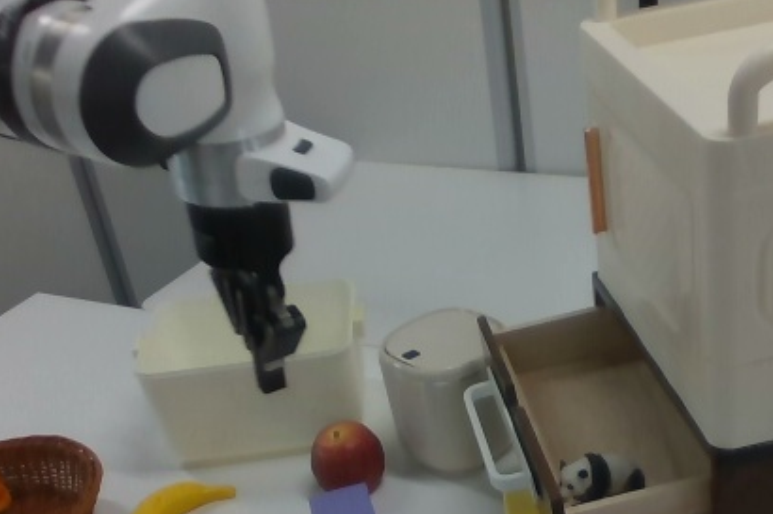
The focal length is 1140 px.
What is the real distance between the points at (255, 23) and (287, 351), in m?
0.254
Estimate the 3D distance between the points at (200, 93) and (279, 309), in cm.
18.7
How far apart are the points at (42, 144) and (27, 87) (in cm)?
4.7
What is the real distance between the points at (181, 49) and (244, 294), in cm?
21.5
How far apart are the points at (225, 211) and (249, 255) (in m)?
0.035
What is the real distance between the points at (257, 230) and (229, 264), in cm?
3.4
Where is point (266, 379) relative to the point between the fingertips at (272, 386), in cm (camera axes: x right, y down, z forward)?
-0.2, -0.6, -1.7
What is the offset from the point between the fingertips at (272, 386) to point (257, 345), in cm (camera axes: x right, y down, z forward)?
-0.4, -3.1, -4.6
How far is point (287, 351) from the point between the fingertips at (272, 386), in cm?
5.8
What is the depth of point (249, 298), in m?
0.882
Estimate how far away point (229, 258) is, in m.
0.846
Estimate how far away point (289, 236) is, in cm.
86.6
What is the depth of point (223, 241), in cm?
83.8
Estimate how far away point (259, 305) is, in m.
0.872
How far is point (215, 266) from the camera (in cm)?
85.3
